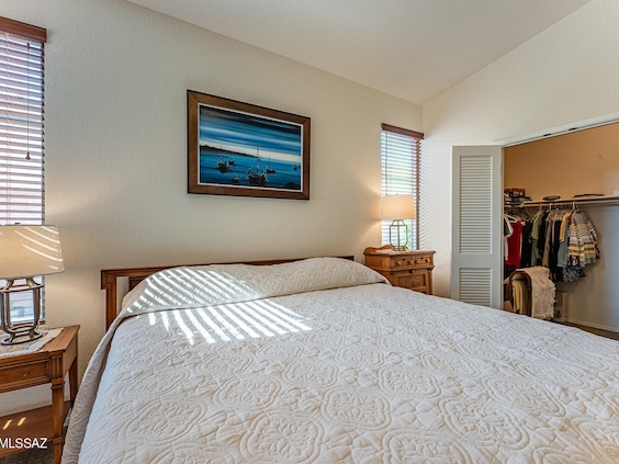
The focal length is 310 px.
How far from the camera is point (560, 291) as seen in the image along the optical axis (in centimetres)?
393

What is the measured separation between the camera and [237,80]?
2.48m

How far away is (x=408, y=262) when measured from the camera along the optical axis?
9.85ft

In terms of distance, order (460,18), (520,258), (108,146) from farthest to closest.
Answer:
(520,258)
(460,18)
(108,146)

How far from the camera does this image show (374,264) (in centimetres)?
305

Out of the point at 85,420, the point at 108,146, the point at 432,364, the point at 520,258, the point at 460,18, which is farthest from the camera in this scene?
the point at 520,258

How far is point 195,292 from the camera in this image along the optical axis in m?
1.80

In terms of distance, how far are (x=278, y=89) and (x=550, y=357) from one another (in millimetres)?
2574

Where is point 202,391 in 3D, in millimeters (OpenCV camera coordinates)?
(-296, 440, 849)

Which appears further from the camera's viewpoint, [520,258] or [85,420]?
[520,258]

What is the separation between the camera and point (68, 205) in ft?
6.16

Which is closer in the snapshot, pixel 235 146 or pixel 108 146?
pixel 108 146

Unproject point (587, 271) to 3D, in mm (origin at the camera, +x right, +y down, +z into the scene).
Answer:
(3323, 472, 3741)

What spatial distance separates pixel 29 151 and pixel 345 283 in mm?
2187

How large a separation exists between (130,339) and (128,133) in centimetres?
144

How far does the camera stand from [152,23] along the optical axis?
2.14m

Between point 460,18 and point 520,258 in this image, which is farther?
point 520,258

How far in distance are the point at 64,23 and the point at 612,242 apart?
17.7 ft

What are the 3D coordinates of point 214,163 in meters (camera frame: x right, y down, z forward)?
(-0.73, -0.52, 2.35)

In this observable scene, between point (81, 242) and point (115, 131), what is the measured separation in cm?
76

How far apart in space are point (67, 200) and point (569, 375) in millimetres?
2536

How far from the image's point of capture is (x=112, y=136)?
79.1 inches

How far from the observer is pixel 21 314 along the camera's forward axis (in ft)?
5.80
